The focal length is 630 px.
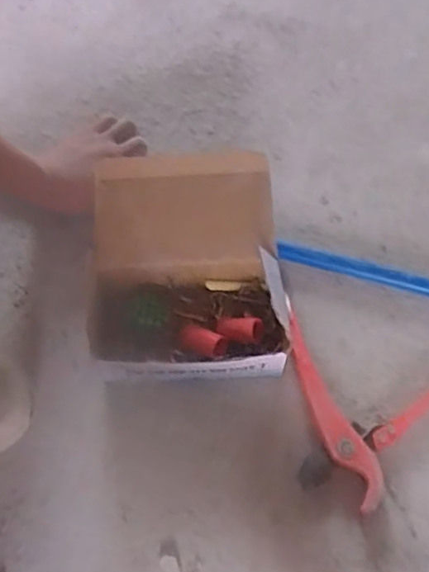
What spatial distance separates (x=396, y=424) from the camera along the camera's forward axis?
2.048 ft

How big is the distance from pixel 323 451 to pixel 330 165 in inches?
13.58

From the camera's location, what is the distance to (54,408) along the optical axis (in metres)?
0.629

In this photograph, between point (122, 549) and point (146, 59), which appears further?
point (146, 59)

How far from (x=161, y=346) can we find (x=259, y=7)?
54.6cm

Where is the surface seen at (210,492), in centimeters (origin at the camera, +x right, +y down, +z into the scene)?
(-0.5, 19.3, 59.2)

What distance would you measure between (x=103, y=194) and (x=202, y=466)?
0.288 metres

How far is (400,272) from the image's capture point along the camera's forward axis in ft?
2.244

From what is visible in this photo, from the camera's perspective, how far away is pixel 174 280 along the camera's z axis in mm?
650

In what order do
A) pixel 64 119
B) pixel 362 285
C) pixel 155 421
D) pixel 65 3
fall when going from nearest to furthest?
pixel 155 421 < pixel 362 285 < pixel 64 119 < pixel 65 3

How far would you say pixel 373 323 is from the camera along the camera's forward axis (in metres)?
0.671

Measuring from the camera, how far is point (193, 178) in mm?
640

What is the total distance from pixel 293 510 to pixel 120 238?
30.6cm

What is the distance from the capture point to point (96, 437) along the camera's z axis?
2.026ft

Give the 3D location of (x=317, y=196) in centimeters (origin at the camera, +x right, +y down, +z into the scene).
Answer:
(12.0, -10.5, 74.4)

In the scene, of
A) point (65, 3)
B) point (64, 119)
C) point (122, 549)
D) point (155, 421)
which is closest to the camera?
point (122, 549)

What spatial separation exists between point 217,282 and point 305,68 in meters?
0.360

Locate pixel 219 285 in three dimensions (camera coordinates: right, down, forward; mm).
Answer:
(4, -1, 654)

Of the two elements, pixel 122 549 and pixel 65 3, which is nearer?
pixel 122 549

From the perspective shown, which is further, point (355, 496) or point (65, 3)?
point (65, 3)

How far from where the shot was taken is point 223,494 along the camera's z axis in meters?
0.591

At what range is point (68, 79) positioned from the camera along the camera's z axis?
2.737ft

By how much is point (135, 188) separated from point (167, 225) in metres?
0.051
